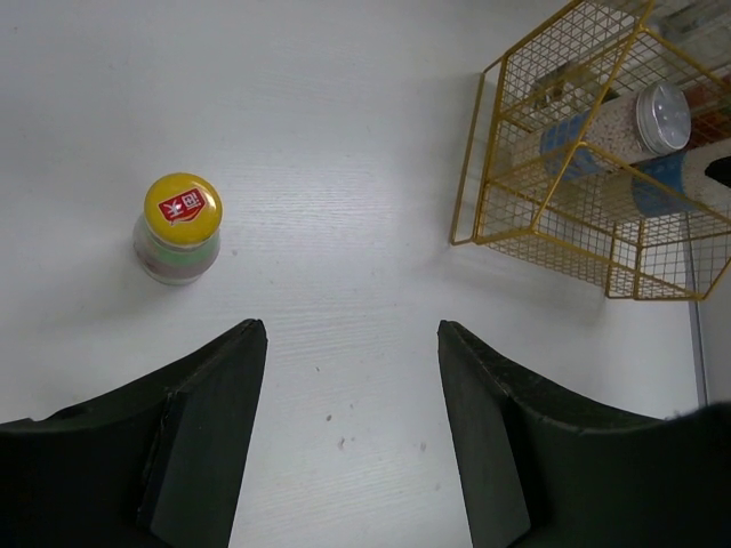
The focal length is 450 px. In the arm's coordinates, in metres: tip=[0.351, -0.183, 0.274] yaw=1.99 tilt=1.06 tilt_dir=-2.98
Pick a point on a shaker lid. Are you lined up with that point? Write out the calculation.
Shaker lid: at (664, 113)
Going straight down, the gripper lands at: (237, 331)
Offset right in the image ≈ 0.295 m
Offset up in the image ≈ 0.172 m
Image right, in the arm's axes = (cos(yaw), sin(yaw)) = (cos(1.99), sin(1.99)) = (-0.407, 0.913)
Image up, in the arm's axes = (-sin(yaw), cos(yaw)) = (-0.913, -0.407)
Move = offset right · image right + offset up · image up = 0.295 · (-0.407, 0.913) + 0.172 · (-0.913, -0.407) = (-0.277, 0.199) m
Goal = tip + move = (0.351, -0.183) + (-0.277, 0.199) = (0.074, 0.016) m
Length of the move = √((-0.277)² + 0.199²) = 0.341 m
Lined up (within 0.02 m)? 0.341 ≥ 0.02, so no
